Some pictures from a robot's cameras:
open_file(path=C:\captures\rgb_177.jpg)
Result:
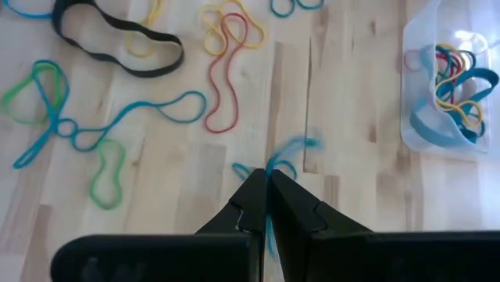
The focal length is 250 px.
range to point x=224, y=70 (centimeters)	30
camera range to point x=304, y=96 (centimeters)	30
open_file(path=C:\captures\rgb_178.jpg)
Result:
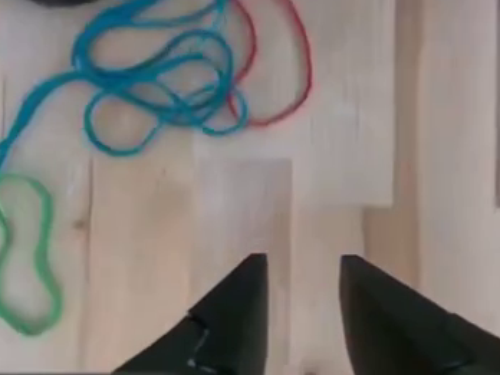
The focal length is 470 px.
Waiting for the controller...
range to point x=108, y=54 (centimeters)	21
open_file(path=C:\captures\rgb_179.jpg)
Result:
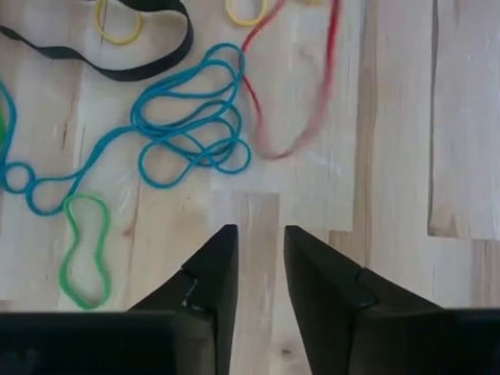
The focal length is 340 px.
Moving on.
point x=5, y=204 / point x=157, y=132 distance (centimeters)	11
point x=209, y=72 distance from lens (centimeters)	21
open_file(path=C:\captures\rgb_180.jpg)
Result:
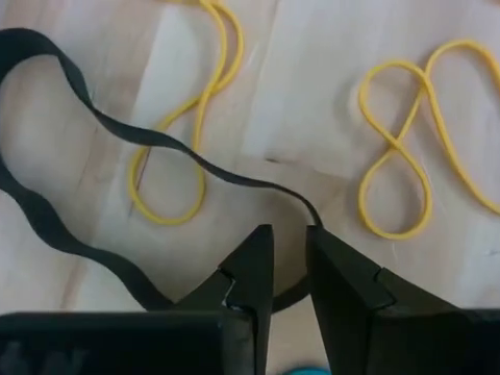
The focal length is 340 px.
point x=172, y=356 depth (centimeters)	3
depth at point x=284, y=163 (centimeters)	13
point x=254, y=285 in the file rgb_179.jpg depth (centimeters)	20
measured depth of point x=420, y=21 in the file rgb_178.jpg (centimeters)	20
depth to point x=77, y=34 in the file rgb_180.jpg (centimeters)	14
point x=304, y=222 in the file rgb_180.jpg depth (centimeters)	12
